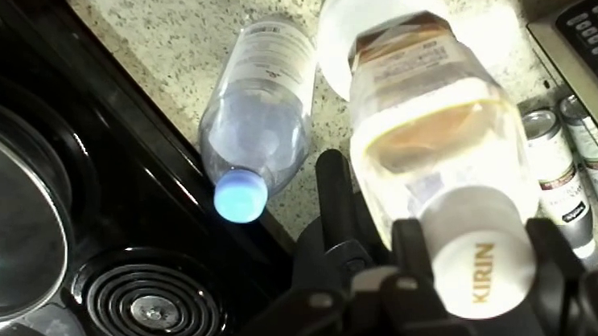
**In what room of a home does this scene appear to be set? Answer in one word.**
Kitchen

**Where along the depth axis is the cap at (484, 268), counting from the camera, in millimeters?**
152 mm

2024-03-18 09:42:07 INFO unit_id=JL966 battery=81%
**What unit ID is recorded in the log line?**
The unit ID recorded is JL966.

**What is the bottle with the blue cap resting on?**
On the speckled countertop

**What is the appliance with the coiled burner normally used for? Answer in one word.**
Cooking

